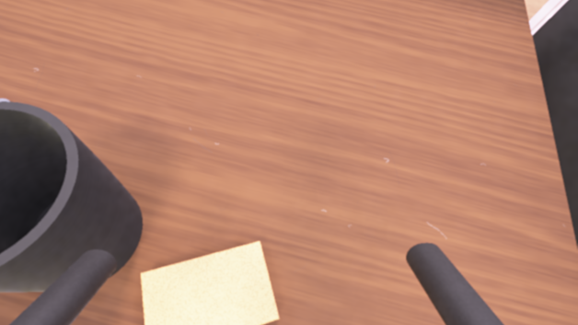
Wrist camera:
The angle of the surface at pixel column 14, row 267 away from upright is 1°.
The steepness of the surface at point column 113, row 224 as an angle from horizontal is 87°.
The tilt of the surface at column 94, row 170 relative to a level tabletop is 88°.
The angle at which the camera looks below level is 62°.
